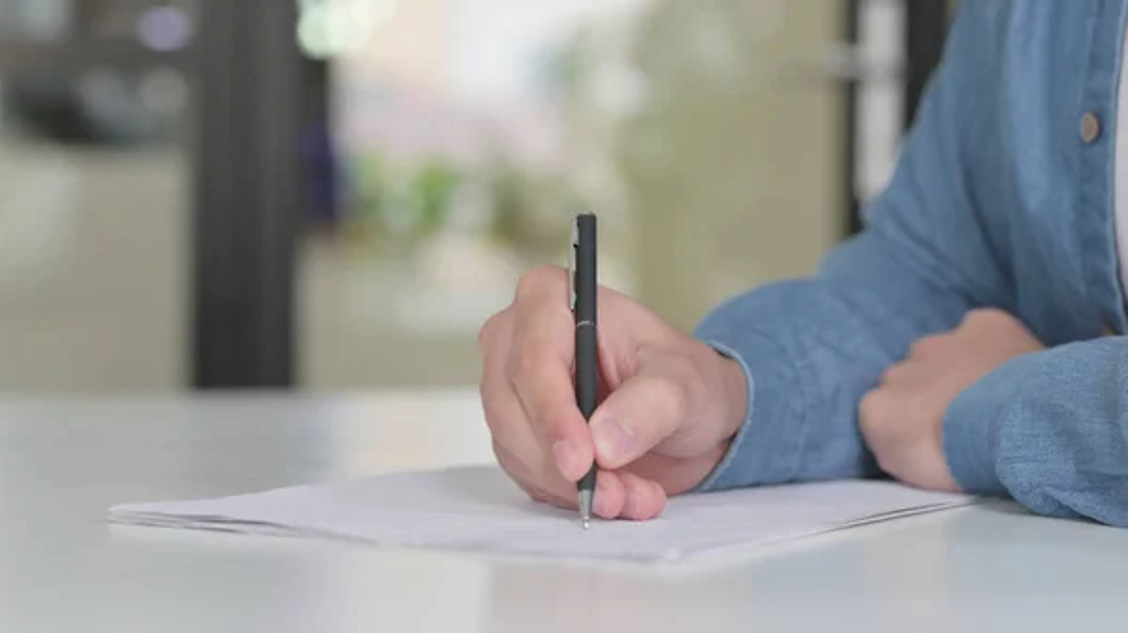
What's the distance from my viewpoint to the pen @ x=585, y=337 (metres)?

Estimated at 1.106 metres.

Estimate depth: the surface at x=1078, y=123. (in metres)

I'd estimate 1.367 metres.

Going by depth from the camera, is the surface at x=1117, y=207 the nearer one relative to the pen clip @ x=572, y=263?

nope

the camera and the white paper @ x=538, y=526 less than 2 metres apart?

yep

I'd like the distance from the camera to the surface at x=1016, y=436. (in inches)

Roughly 46.7 inches from the viewpoint.

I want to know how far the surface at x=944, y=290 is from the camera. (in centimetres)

About 148.1 centimetres from the camera.

